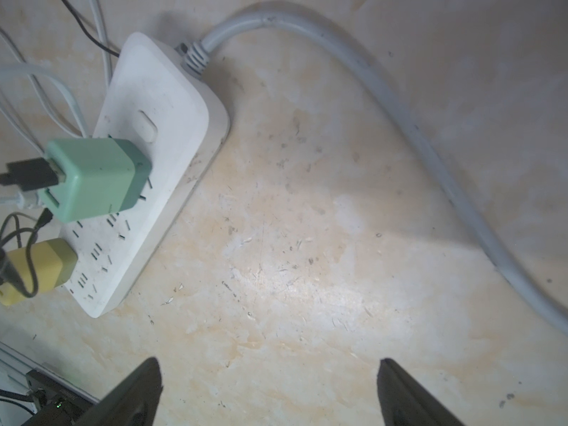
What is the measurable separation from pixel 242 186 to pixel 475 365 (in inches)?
6.73

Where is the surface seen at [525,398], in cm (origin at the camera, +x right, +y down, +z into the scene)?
(13.3, 9.6, 13.7)

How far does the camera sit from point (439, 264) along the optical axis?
0.443ft

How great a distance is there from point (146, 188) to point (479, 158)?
0.188m

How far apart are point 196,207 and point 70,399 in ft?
1.207

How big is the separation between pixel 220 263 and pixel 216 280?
0.054 feet

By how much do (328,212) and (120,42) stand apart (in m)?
0.187

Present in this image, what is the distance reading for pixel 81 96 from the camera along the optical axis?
7.67 inches

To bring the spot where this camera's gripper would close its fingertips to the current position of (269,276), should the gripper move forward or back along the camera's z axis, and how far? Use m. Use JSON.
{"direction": "forward", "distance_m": 0.079}

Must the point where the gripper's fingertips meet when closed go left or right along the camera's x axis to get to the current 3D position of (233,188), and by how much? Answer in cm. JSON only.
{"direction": "left", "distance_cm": 3.1}

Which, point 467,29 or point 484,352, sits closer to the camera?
point 467,29

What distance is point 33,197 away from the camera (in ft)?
0.392

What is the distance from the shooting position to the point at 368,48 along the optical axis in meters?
0.122

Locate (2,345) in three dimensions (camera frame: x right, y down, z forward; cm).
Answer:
(-49.1, 21.4, 37.8)

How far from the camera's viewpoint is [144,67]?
0.443 feet

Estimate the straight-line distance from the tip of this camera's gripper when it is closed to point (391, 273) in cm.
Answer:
8.7

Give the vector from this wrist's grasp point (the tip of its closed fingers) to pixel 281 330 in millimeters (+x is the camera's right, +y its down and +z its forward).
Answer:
(3, 31, 88)

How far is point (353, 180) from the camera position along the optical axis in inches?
5.48

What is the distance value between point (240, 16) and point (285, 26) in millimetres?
28

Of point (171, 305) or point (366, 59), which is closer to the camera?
point (366, 59)

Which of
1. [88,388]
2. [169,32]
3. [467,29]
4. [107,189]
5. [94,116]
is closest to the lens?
[467,29]

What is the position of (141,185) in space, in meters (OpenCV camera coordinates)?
(-0.094, -0.017, 0.152)

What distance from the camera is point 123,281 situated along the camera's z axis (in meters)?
0.197

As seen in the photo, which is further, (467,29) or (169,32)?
(169,32)

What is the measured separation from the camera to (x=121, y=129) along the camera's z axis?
152 mm

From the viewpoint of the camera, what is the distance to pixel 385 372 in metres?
0.088

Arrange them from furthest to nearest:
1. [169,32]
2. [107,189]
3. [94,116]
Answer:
[94,116]
[169,32]
[107,189]
